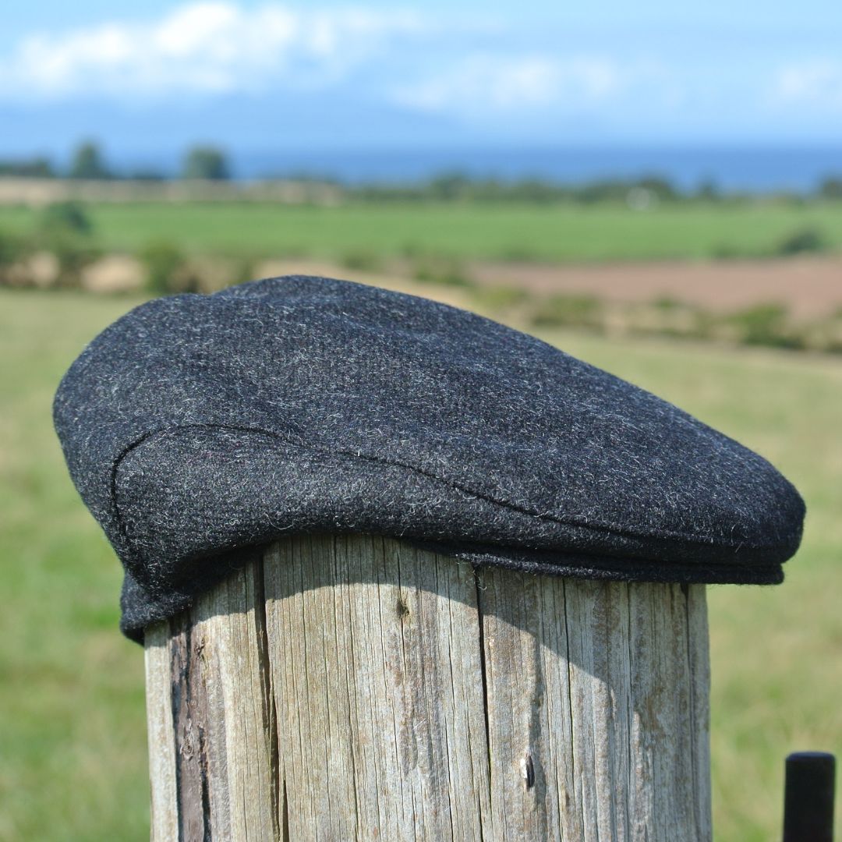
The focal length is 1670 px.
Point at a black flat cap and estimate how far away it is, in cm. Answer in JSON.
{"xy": [392, 448], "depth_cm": 57.6}
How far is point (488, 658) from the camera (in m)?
0.598
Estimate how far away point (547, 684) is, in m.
0.605
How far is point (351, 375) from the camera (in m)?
0.616
